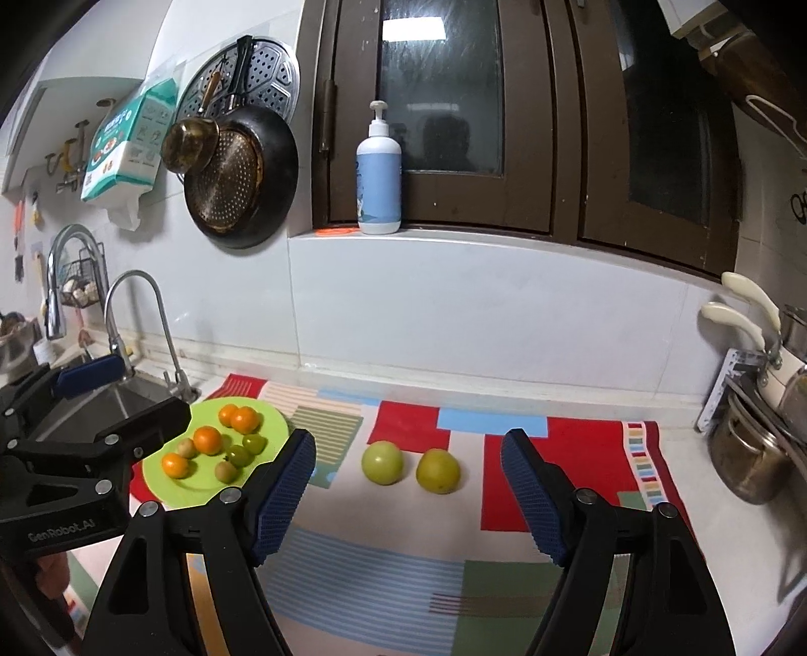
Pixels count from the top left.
Which half of the photo, right or left, would you crop off to keep the part of the plate near (201, 479)?

right

Which way should the camera pan to bring the pan near (240, 176) to the centre of the view, right or left?

left

